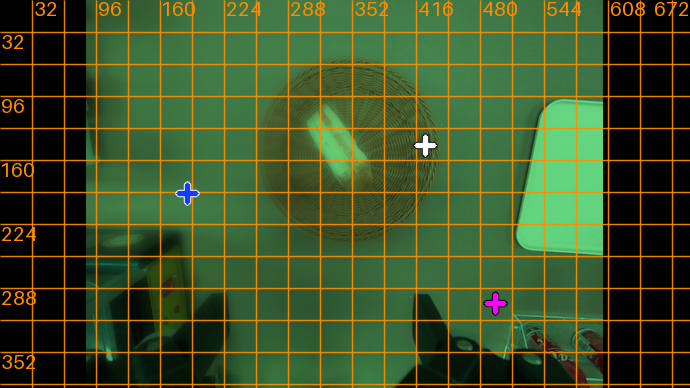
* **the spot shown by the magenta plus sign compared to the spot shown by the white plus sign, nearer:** spot shown by the white plus sign
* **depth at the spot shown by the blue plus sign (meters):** 0.574
